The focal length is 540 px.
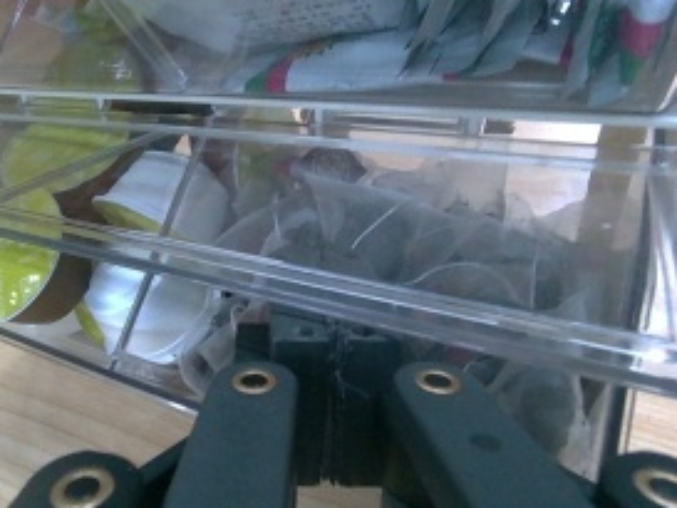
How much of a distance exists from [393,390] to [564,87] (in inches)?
3.52

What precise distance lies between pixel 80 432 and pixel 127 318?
0.091m

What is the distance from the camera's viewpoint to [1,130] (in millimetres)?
219

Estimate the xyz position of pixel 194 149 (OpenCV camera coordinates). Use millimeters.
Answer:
(-56, -40, 203)

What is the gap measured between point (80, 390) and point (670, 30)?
0.253m

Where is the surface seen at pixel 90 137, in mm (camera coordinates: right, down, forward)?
(-101, -48, 209)

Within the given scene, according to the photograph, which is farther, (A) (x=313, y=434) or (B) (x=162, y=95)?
(B) (x=162, y=95)

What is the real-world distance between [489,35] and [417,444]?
0.099 m

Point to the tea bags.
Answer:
[388, 236]

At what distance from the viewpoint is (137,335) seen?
0.553ft

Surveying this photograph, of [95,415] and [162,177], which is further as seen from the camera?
[95,415]

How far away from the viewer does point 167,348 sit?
0.553 feet

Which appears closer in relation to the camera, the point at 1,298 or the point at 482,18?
the point at 482,18

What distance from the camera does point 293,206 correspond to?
0.638 feet

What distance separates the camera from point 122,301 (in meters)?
0.181

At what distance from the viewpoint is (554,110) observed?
129 mm

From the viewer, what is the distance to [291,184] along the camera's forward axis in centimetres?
20.0

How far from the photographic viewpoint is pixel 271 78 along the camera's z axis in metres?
0.153
